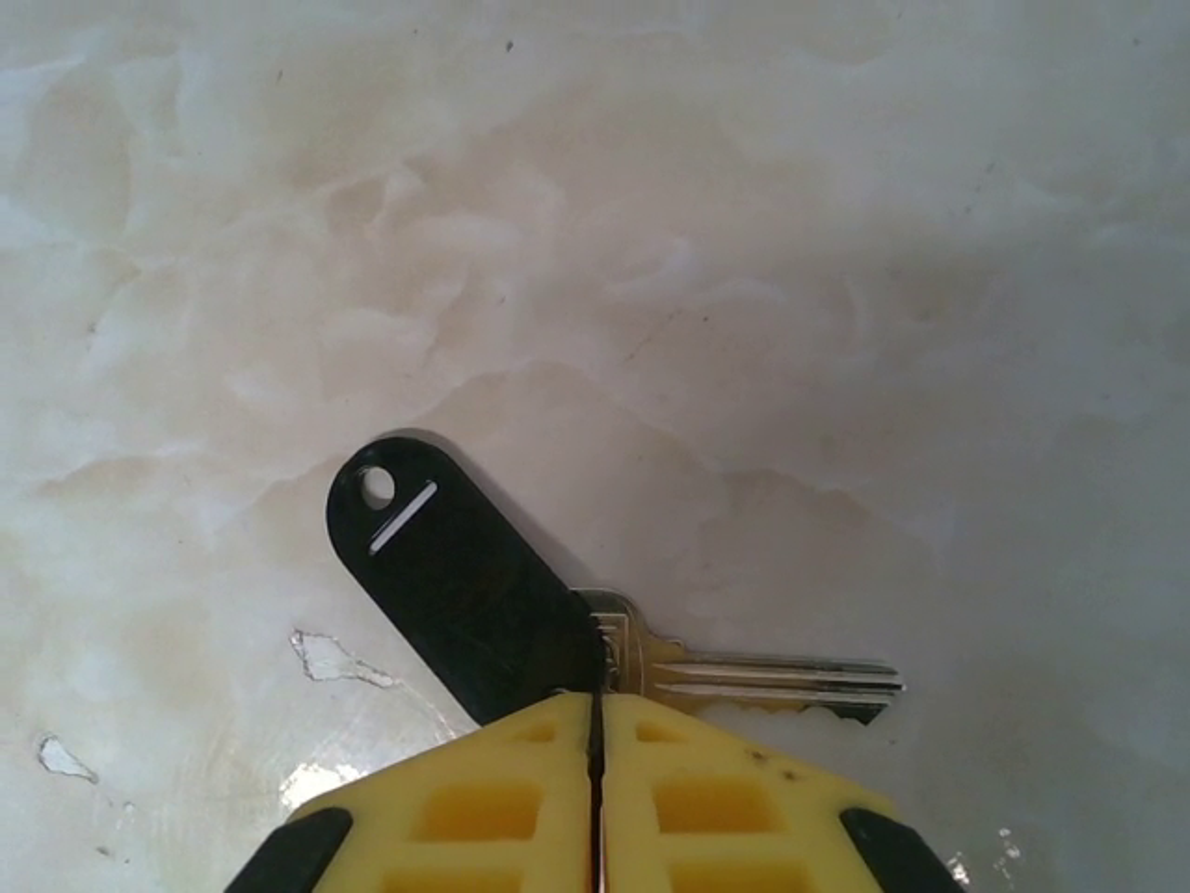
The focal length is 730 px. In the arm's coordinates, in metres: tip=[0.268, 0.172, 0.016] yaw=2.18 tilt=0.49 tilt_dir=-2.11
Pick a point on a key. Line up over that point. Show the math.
Key: at (488, 592)
Spot straight below the gripper: (612, 708)
Error right in the image ≈ -0.018 m
Error up in the image ≈ 0.016 m
Image right, in the arm's axes = (cos(yaw), sin(yaw)) = (cos(2.18), sin(2.18)) = (-0.572, 0.820)
Image up, in the arm's axes = (-sin(yaw), cos(yaw)) = (-0.820, -0.572)
Move = error right · image right + error up · image up = -0.018 · (-0.572, 0.820) + 0.016 · (-0.820, -0.572) = (-0.003, -0.024) m
Goal = tip + move = (0.268, 0.172) + (-0.003, -0.024) = (0.265, 0.148) m
Length of the move = √((-0.003)² + (-0.024)²) = 0.024 m
Lined up before the move (within 0.02 m)? 0.024 ≥ 0.02, so no
